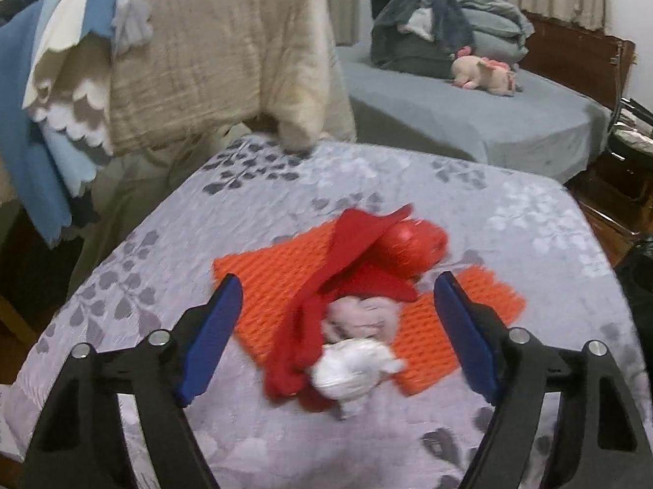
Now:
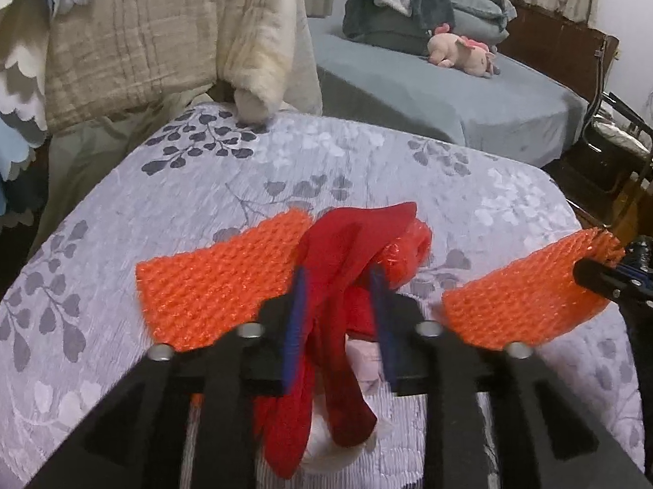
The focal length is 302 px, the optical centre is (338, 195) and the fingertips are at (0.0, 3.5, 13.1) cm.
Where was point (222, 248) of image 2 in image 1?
[281, 248]
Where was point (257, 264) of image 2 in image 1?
[309, 259]
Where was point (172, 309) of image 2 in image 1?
[245, 291]
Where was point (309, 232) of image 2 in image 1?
[349, 234]
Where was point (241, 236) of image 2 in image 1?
[295, 240]
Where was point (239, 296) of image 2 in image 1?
[296, 282]
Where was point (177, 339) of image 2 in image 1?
[249, 313]
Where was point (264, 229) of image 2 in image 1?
[313, 234]
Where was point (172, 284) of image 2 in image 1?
[243, 273]
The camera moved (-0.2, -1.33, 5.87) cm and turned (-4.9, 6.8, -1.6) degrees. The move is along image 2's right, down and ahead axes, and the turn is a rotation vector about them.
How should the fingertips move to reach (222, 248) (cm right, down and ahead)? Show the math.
In image 1: (281, 248)
Lens distortion: too large to triangulate
Depth by eye ≈ 18.6 cm
Right of the camera ≈ -7.6 cm
Down from the camera ≈ 3.5 cm
Offset = (right, down, depth) - fingertips = (-7.6, 3.5, 18.6) - (0.0, 3.5, 13.1) = (-7.6, 0.0, 5.5) cm
Would closing now pinch that exact spot? no
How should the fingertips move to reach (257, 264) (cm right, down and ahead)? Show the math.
In image 1: (309, 259)
Lens distortion: small
Corrected for the turn = (309, 259) rotated by (4.9, -6.8, 1.6) degrees = (271, 232)
Disparity in y = 232 - 264 = -32 px
Pixels from centre = 232 - 195 = 37 px
Depth = (focal length * move down - pixels from centre * move ahead) / disparity = (302 * (-1.33) - 37 * 5.87) / (-32) = (-401.66 - 217.19) / (-32) = -618.85 / (-32) = 19.3 cm
Right of the camera ≈ -5.4 cm
Down from the camera ≈ 4.6 cm
Offset = (right, down, depth) - fingertips = (-5.4, 4.6, 19.3) - (0.0, 3.5, 13.1) = (-5.4, 1.1, 6.2) cm
Would closing now pinch that exact spot? no
